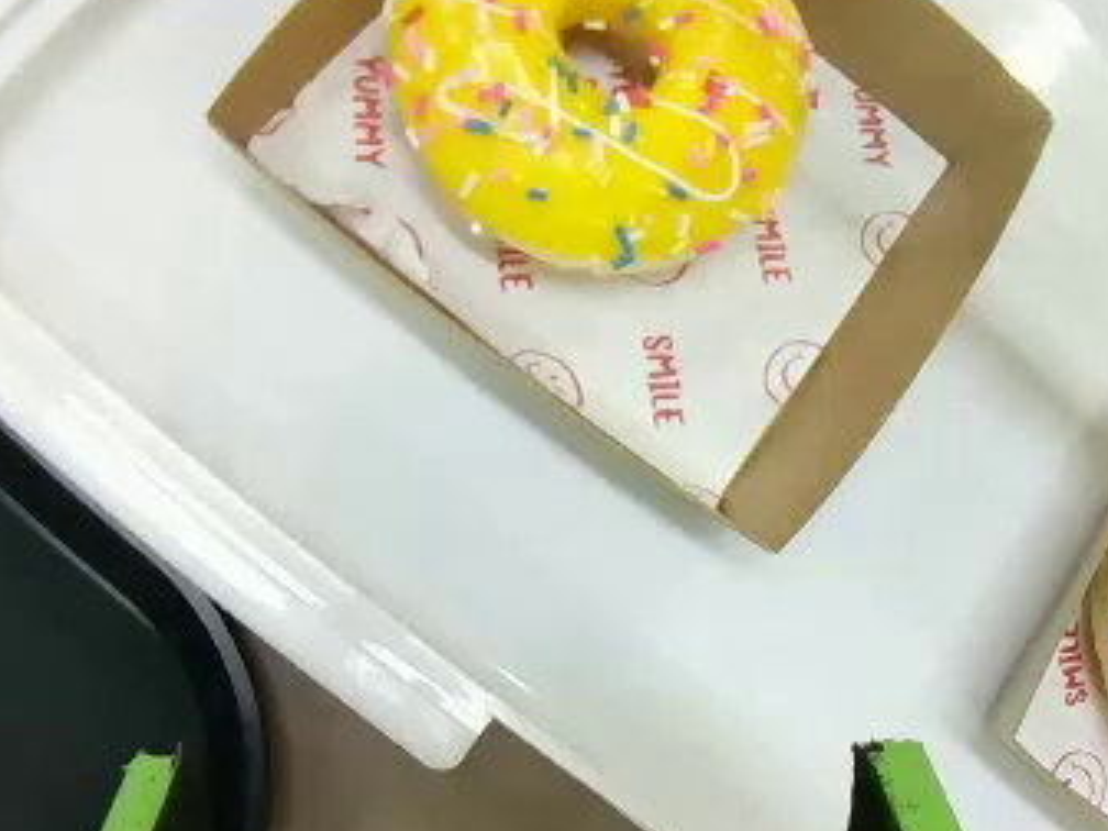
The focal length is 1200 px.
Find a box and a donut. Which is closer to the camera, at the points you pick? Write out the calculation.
Box: at (878, 28), depth: about 27.3 cm
Donut: at (598, 176), depth: about 23.2 cm
Comparison: 23.2 < 27.3
Closer to the camera: donut
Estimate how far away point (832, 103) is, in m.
0.283
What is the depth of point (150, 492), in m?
0.217
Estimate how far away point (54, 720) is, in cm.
22.6
